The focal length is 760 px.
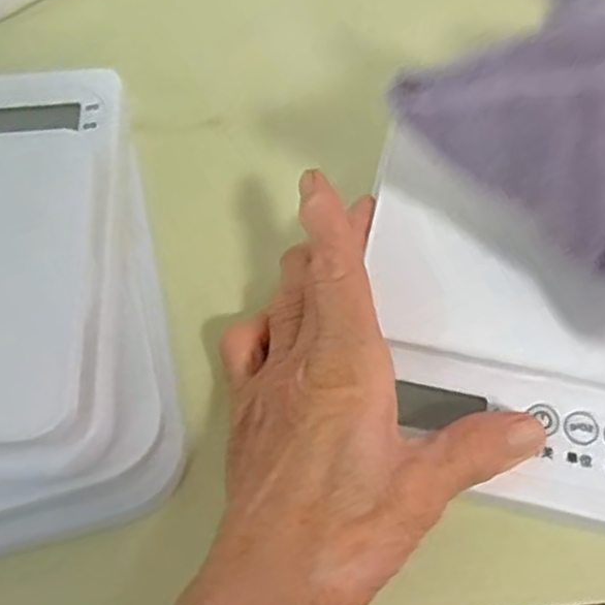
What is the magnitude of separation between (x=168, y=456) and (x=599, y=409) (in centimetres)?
16.5

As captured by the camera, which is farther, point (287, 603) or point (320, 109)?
point (320, 109)

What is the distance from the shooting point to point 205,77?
393mm

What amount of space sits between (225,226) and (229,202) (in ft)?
0.044

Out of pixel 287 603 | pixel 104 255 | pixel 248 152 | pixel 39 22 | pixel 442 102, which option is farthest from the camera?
pixel 39 22

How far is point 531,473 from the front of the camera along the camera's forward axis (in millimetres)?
276

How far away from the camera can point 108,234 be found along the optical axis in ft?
0.966

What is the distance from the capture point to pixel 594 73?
0.773ft

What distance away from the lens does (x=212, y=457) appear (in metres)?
0.303

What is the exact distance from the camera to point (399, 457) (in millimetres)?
255

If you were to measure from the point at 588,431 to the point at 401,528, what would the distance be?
3.49 inches

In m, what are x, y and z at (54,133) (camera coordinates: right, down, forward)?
(-0.097, -0.066, 0.298)

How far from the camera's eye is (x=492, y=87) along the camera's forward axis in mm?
245

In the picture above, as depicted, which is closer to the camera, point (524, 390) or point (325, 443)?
point (325, 443)

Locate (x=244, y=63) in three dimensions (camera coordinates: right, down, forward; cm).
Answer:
(-3.1, -12.6, 39.9)

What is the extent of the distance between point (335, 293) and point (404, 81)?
0.076 m

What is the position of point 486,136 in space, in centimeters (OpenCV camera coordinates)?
(6.2, -5.6, 25.3)

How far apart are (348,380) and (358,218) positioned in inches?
3.55

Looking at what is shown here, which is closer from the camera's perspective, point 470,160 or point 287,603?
point 287,603

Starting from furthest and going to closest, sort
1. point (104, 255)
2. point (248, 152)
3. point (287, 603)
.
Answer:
point (248, 152)
point (104, 255)
point (287, 603)

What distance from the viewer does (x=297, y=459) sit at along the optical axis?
0.246 metres

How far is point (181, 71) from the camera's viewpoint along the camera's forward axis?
39.4 centimetres

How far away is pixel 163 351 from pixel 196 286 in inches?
1.64
